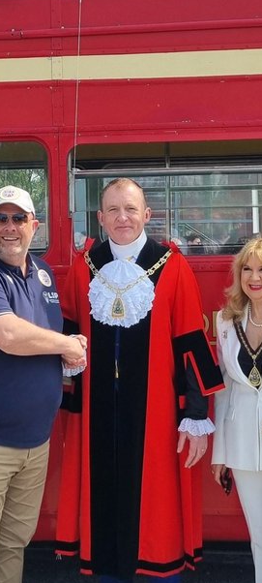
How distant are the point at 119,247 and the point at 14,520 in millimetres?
1116

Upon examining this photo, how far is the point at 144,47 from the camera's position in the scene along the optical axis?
3.37 meters

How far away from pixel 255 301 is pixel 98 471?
35.5 inches

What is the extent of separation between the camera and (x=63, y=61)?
338 cm

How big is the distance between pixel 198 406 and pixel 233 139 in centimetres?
111

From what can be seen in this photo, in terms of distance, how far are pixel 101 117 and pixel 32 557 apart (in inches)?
87.8

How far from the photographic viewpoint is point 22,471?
301 cm

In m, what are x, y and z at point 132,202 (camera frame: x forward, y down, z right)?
(3.01, -0.33, 0.01)

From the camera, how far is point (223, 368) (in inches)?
122

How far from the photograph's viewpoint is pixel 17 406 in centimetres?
284

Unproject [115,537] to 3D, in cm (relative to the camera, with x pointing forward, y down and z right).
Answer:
(316, 95, -6)

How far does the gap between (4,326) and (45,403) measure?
1.27ft

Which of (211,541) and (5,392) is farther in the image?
(211,541)

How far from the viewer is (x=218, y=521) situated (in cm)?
353

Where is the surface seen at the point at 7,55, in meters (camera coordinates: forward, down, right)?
(3.38, -1.00, -0.52)

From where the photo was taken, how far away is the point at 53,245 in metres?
3.43

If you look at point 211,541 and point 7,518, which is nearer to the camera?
point 7,518

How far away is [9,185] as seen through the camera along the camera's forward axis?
3.42 metres

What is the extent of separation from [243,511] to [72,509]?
27.7 inches

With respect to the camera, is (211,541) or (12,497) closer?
(12,497)

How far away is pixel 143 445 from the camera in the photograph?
3.12 m
